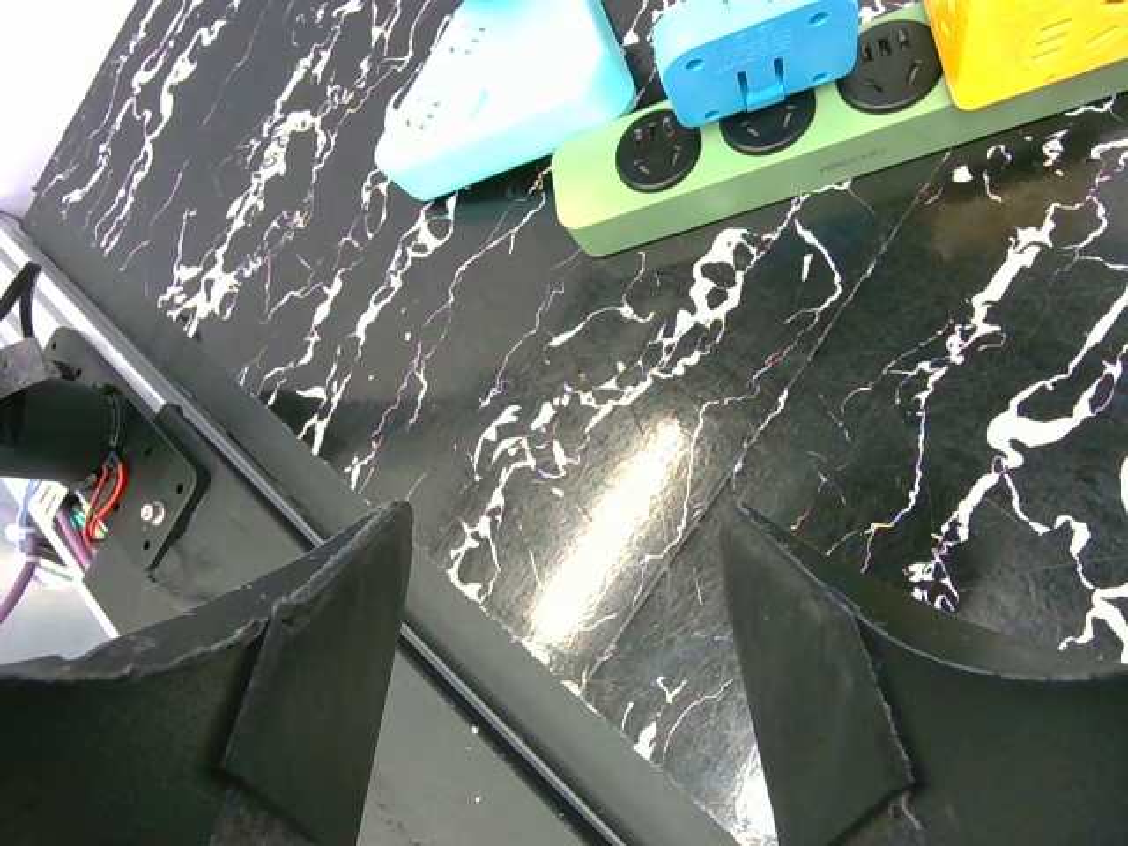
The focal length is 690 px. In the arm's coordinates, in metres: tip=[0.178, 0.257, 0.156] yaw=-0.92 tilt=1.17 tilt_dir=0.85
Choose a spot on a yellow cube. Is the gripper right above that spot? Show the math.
Yellow cube: pixel (1005, 48)
Where the gripper would land: (720, 559)
Gap right in the picture ~ 0.112 m
Gap up in the picture ~ 0.144 m
Picture right, in the arm's axes = (cos(yaw), sin(yaw)) = (cos(-0.92), sin(-0.92)) = (0.606, -0.796)
Picture up, in the arm's axes = (-sin(yaw), cos(yaw)) = (0.796, 0.606)
Move = gap right * picture right + gap up * picture up = 0.112 * (0.606, -0.796) + 0.144 * (0.796, 0.606) = (0.182, -0.002) m
New position = tip + move = (0.178, 0.257) + (0.182, -0.002) = (0.360, 0.255) m
Length of the move = sqrt(0.182**2 + (-0.002)**2) = 0.182 m
Lined up (within 0.02 m)? 0.182 >= 0.02, so no
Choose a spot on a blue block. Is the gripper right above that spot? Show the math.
Blue block: pixel (730, 57)
Where the gripper would land: (720, 559)
Gap right in the picture ~ 0.033 m
Gap up in the picture ~ 0.157 m
Picture right, in the arm's axes = (cos(yaw), sin(yaw)) = (cos(-0.92), sin(-0.92)) = (0.606, -0.796)
Picture up, in the arm's axes = (-sin(yaw), cos(yaw)) = (0.796, 0.606)
Move = gap right * picture right + gap up * picture up = 0.033 * (0.606, -0.796) + 0.157 * (0.796, 0.606) = (0.145, 0.069) m
New position = tip + move = (0.178, 0.257) + (0.145, 0.069) = (0.323, 0.326) m
Length of the move = sqrt(0.145**2 + 0.069**2) = 0.161 m
Lined up (within 0.02 m)? 0.161 >= 0.02, so no
